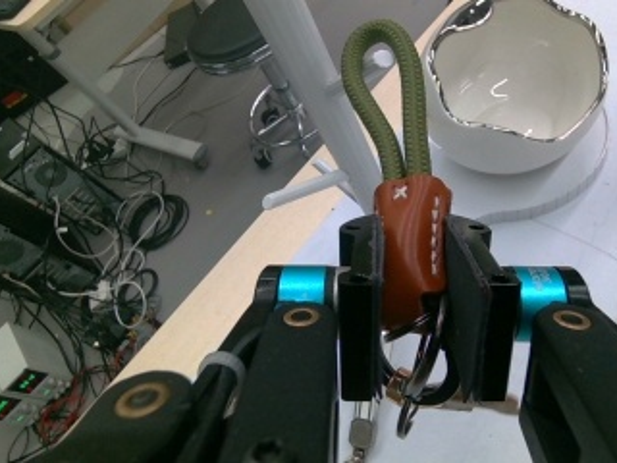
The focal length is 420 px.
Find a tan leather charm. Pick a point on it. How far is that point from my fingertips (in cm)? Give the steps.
Where the fingertips would meet: at (408, 254), depth: about 11.2 cm
Tan leather charm: at (413, 197), depth: about 9.7 cm
Ahead = object depth - fingertip depth = 9.7 - 11.2 = -1.5 cm
Right of the fingertips: about 0.0 cm
Down from the fingertips: about -1.4 cm
Distance = sqrt(ahead^2 + right^2 + down^2) = sqrt((-1.5)^2 + 0.0^2 + (-1.4)^2) = 2.1 cm
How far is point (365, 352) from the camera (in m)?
0.078
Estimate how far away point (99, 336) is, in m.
1.208
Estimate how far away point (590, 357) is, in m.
0.062
